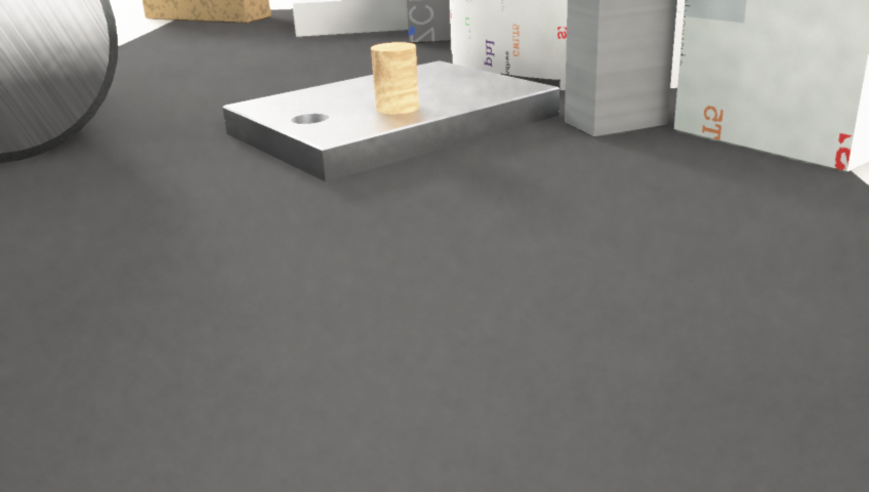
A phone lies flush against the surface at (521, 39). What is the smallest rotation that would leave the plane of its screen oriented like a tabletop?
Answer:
90 deg
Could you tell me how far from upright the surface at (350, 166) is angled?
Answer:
0 deg
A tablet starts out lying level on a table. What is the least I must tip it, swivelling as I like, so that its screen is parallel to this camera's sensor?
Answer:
65 deg
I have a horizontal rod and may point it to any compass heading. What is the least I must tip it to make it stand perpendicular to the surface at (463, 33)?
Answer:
0 deg
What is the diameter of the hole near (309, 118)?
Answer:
1.1 cm
